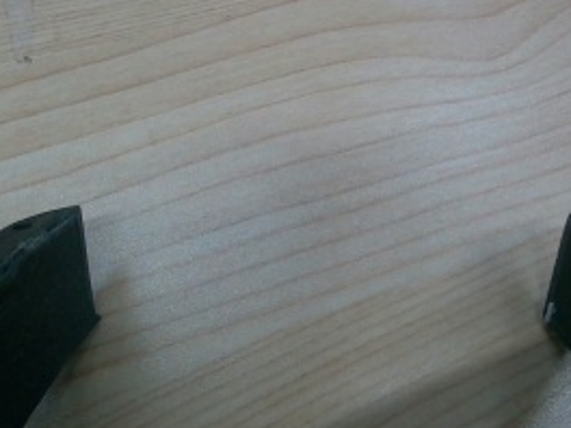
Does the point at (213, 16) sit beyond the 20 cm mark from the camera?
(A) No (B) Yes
A
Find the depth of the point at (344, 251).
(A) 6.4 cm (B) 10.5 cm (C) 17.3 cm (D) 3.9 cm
B
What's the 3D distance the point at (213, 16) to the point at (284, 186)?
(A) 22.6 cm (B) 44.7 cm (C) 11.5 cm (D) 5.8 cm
D
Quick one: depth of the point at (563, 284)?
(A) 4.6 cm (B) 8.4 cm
B
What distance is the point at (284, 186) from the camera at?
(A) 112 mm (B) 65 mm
A
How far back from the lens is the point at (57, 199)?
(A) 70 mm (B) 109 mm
B
